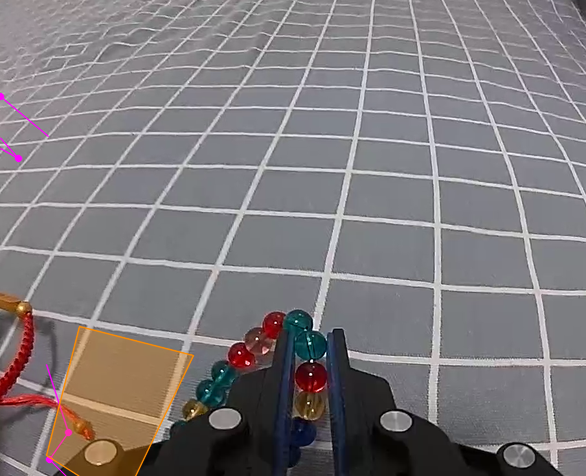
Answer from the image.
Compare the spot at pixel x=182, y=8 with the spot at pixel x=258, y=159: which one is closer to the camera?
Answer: spot at pixel x=258, y=159
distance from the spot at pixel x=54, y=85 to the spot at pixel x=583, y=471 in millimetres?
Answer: 516
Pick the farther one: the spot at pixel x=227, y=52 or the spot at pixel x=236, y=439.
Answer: spot at pixel x=227, y=52
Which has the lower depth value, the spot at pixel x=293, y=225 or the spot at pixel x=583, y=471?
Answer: spot at pixel x=583, y=471
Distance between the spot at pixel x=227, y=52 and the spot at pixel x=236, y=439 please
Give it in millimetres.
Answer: 371
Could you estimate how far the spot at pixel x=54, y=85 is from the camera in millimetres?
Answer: 355
